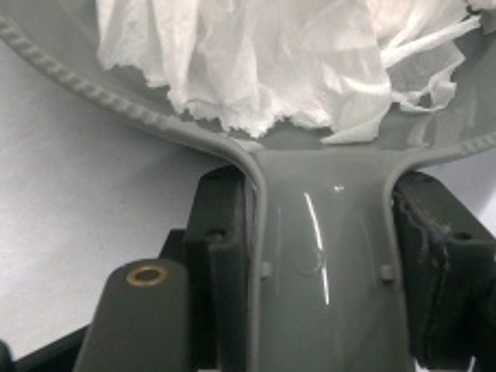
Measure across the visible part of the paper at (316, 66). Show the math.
True size ≈ 9.3 cm
Edge pixels: (103, 66), (455, 66)
Size in pixels = 455 − 103 = 352 px
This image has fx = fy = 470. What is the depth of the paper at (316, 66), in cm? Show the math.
Depth = focal length × true size / size in pixels = 470 × 9.3 / 352 = 12.4 cm
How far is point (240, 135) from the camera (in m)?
0.12
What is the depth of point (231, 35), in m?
0.12
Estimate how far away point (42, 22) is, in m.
0.11
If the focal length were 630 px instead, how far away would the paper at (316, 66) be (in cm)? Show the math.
Depth = focal length × true size / size in pixels = 630 × 9.3 / 352 = 16.6 cm
